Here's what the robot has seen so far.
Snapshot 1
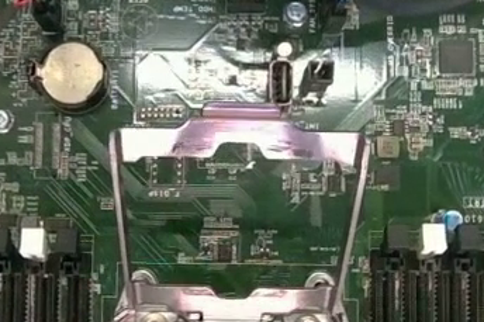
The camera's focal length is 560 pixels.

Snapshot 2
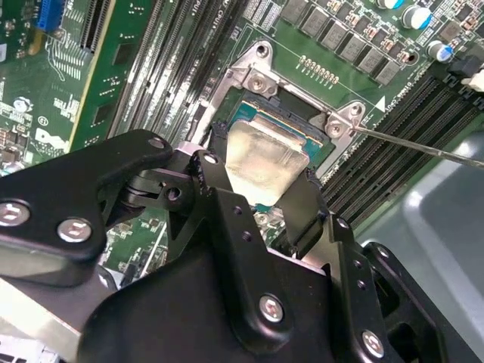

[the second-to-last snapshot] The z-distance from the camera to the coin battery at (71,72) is 7 inches.
